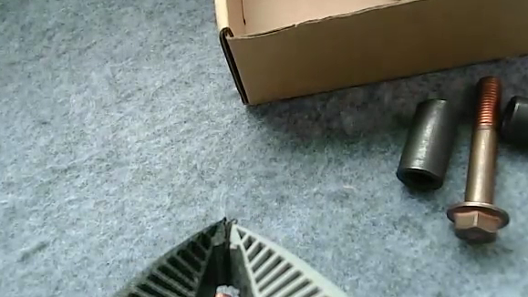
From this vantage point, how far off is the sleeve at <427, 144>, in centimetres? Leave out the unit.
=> 16.3
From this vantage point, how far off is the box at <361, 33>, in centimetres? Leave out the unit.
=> 16.4
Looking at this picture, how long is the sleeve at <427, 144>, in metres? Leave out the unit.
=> 0.038
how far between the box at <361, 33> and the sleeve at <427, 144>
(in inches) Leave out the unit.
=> 2.0
